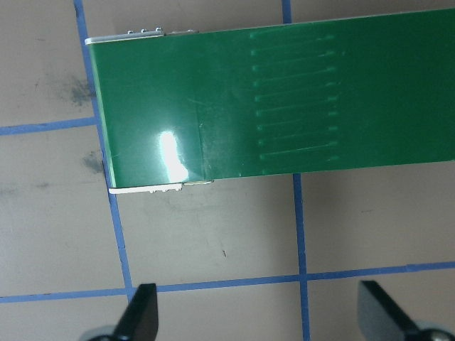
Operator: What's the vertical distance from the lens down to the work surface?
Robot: 412 mm
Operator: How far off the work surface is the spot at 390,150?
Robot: 70 mm
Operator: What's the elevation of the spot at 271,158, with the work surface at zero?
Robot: 70 mm
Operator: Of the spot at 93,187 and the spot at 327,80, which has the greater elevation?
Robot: The spot at 327,80
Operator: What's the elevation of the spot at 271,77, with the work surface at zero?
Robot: 67 mm
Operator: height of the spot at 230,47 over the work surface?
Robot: 68 mm
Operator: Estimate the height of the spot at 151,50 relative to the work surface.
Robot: 69 mm
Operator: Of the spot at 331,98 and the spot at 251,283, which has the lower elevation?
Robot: The spot at 251,283
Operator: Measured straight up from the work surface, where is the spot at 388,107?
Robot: 68 mm
